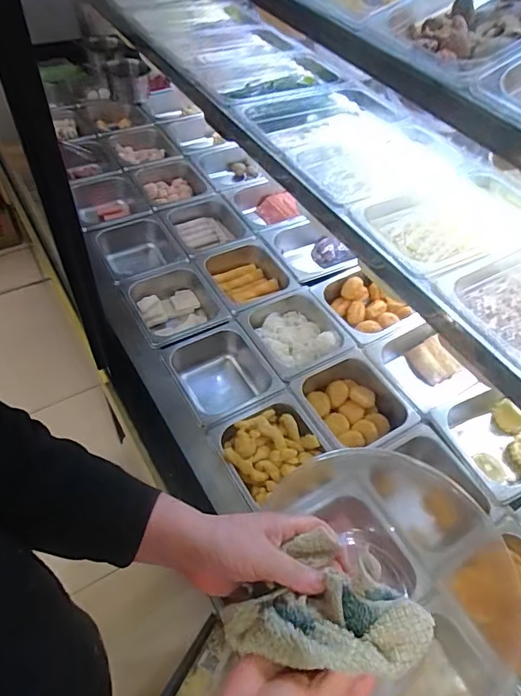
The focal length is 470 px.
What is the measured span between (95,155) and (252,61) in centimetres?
44.9

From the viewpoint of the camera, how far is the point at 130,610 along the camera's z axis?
1.219 metres

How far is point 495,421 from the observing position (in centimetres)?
86.0

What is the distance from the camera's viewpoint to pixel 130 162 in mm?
1234

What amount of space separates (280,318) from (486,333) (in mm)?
421

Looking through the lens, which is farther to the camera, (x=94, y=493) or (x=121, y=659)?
(x=121, y=659)

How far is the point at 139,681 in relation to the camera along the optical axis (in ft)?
3.694

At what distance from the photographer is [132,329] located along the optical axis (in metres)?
0.833

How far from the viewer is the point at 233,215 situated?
110.0 centimetres

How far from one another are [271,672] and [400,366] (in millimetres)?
642

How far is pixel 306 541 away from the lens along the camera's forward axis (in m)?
0.387

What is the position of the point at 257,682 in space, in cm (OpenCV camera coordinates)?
(-0.2, 24.3, 34.4)

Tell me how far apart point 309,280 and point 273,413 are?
316mm

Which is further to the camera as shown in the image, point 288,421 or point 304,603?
point 288,421

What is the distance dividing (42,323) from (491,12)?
181.0cm

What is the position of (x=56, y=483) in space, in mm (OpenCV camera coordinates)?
(-167, 111, 387)

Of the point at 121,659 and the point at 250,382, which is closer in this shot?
the point at 250,382

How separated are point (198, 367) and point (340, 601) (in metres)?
0.573

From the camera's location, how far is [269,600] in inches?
14.39

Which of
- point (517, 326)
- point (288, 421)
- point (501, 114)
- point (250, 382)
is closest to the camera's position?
point (501, 114)

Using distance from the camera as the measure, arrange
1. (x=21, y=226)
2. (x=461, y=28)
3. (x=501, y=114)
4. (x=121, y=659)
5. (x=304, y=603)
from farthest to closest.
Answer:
(x=21, y=226) → (x=121, y=659) → (x=461, y=28) → (x=501, y=114) → (x=304, y=603)

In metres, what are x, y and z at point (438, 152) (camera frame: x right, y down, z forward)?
(0.323, -0.354, 0.860)

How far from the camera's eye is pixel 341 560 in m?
0.382
